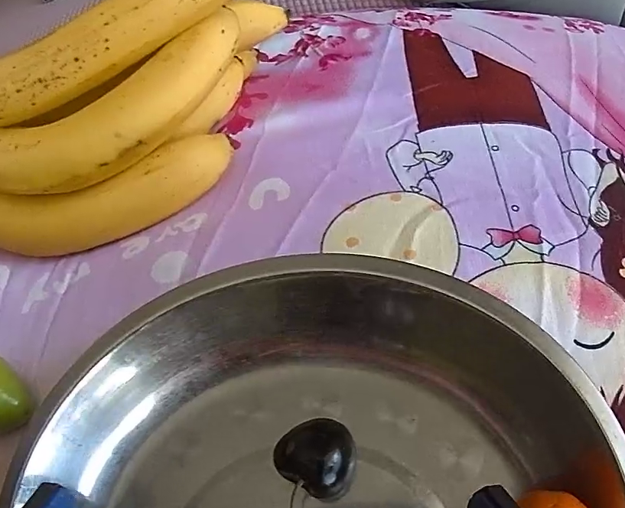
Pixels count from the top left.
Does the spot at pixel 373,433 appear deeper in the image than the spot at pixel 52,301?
No
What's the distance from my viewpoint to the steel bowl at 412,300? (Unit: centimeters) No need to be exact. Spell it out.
Sixteen centimetres
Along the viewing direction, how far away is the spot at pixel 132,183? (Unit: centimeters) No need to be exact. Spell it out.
Twenty-three centimetres
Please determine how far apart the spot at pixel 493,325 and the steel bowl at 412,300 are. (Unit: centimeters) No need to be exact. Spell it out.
Three centimetres
